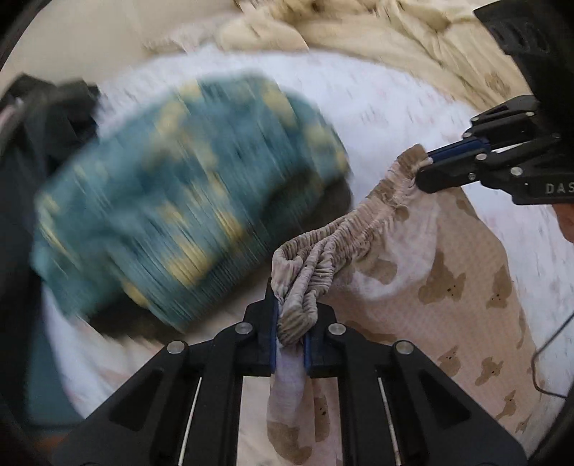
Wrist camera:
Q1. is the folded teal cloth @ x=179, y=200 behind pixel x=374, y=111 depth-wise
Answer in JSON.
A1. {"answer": false}

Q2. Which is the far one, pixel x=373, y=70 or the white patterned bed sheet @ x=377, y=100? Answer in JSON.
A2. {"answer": "pixel x=373, y=70"}

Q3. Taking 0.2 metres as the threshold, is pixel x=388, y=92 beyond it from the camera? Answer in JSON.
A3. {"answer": true}

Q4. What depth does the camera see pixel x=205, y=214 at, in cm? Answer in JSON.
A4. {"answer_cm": 13.6}

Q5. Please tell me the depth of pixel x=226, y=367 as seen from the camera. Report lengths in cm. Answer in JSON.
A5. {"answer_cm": 5.6}

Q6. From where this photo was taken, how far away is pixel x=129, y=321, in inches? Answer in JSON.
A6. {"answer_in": 7.0}

